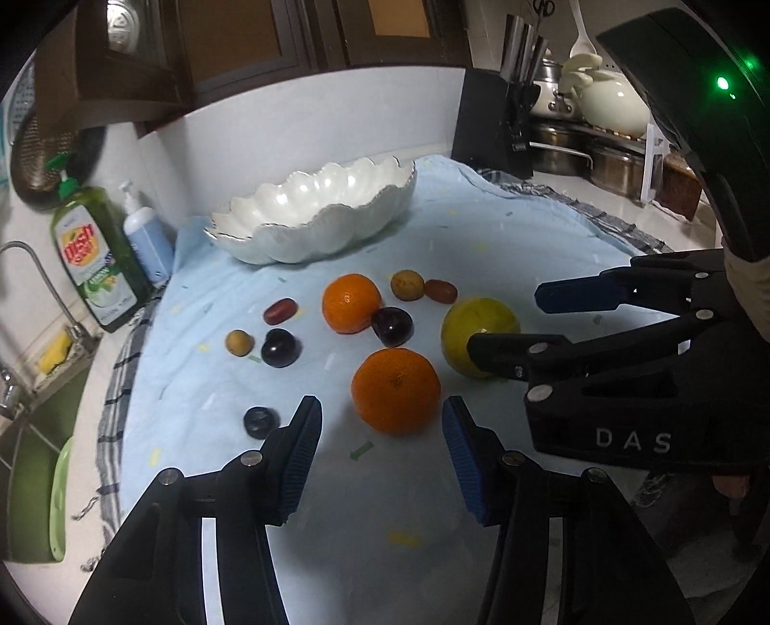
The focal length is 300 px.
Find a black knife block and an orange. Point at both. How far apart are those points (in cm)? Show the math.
Black knife block: pixel (493, 116), depth ≈ 39.7 cm
Orange: pixel (394, 387), depth ≈ 14.1 cm
Gap in the image plane ≈ 44.5 cm
Depth gap = 39.7 − 14.1 = 25.6 cm
Total distance = √(gap in the image plane² + depth gap²) = √(44.5² + 25.6²) = 51.3 cm
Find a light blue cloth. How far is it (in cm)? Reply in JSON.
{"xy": [380, 541], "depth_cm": 10.9}
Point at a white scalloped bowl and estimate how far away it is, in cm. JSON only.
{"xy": [295, 233], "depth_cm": 25.6}
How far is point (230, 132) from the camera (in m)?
0.360
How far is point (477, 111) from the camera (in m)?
0.418
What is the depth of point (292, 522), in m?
0.120
